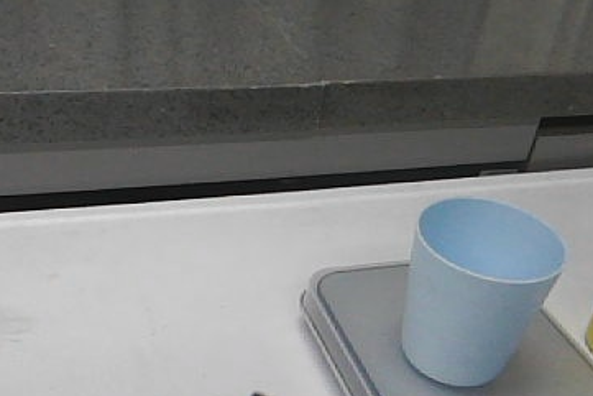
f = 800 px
> How much jaw opening does the cup require? Reply in plain English.
About 6.4 centimeters across.
> How far off is the cup from whoever took this picture? Reply in plain English.
Depth: 44.6 centimeters.
> The cup, length end to end? Reply in plain English.
About 10.0 centimeters, I think.
